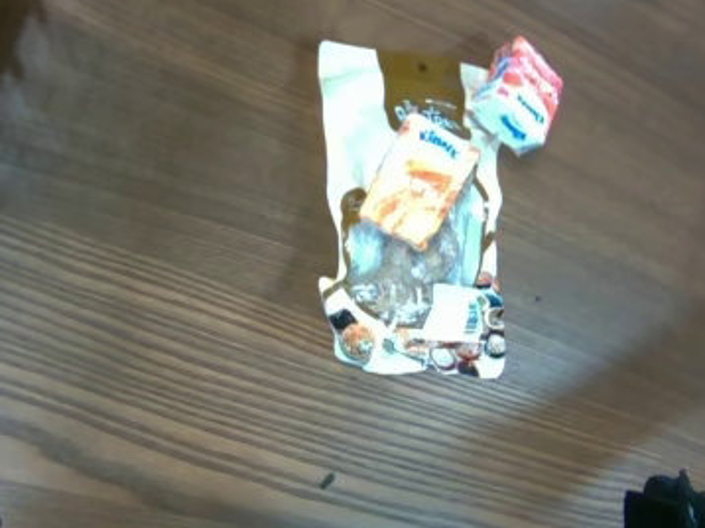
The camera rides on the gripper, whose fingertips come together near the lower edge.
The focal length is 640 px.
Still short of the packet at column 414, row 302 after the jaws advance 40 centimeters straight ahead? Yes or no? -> No
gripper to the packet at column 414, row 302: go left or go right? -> Right
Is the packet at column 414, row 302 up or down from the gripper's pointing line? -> Down
